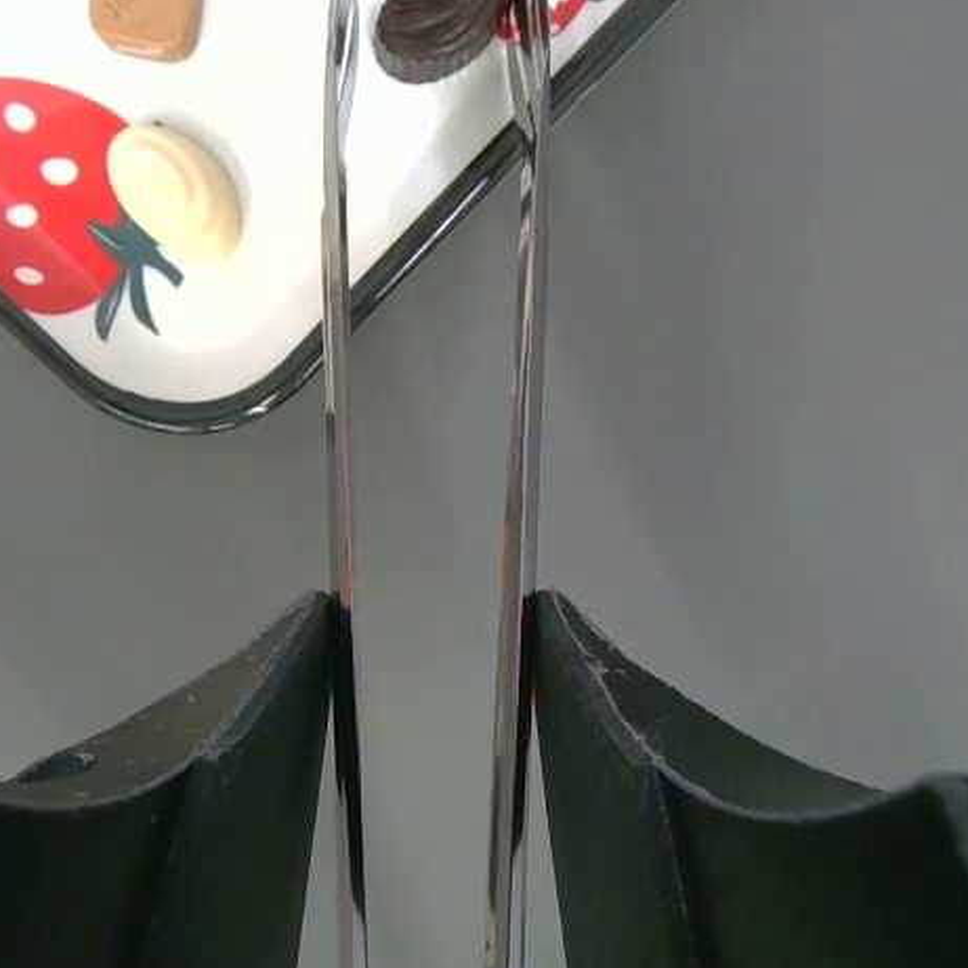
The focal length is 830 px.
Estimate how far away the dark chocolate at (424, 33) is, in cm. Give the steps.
Actual size ≈ 3.0 cm
Endpoints: (376, 33), (494, 33)
Size in the image = 494 − 376 = 118 px
Depth = focal length × actual size ÷ size in the image = 830 × 3.0 ÷ 118 = 21.1 cm
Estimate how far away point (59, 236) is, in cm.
22.2
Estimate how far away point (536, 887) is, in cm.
26.6
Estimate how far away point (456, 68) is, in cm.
21.3
